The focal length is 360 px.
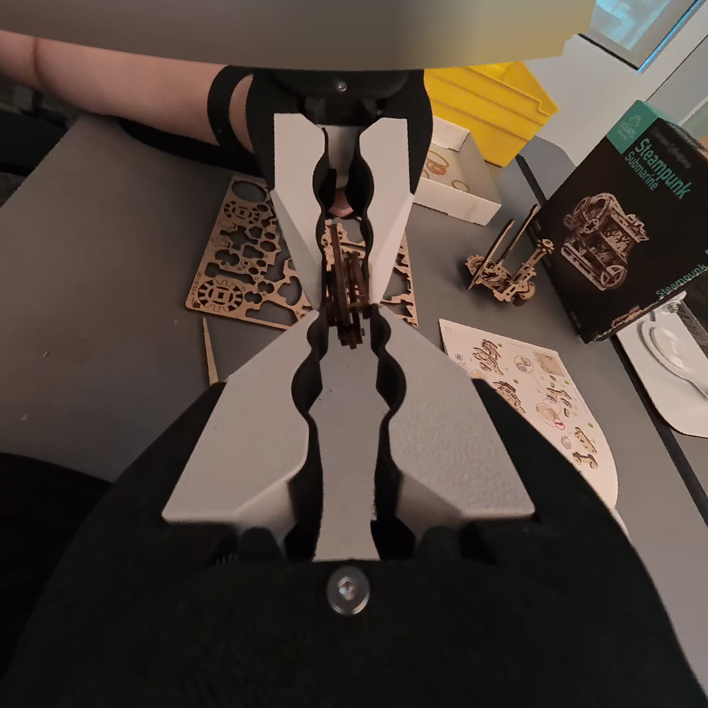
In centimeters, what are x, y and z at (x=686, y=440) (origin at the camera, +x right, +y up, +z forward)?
(34.5, -8.8, 37.6)

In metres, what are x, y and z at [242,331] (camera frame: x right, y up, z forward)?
(-0.079, 0.017, 0.254)

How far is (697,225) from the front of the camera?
305 millimetres

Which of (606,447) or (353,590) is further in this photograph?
(606,447)

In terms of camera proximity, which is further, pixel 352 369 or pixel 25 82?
pixel 25 82

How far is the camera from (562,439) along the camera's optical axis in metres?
0.29

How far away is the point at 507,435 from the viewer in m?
0.08

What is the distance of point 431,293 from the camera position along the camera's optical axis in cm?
35.1

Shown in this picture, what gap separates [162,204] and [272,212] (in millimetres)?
91

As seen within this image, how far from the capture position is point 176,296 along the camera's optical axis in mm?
249

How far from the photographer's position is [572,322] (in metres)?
0.41

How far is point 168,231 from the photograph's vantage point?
10.84 inches

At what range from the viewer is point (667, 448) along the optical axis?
1.173ft

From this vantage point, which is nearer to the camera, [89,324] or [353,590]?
[353,590]

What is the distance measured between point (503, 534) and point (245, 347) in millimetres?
214

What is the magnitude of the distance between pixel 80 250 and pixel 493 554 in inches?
11.64

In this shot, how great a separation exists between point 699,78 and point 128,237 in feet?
12.20

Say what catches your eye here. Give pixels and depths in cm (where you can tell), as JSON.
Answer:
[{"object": "kit box", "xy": [647, 219], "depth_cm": 34.4}, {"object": "part-built model", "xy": [504, 274], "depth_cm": 38.3}, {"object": "punched-out wooden sheet", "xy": [241, 274], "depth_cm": 27.7}, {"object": "white box", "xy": [458, 182]}]
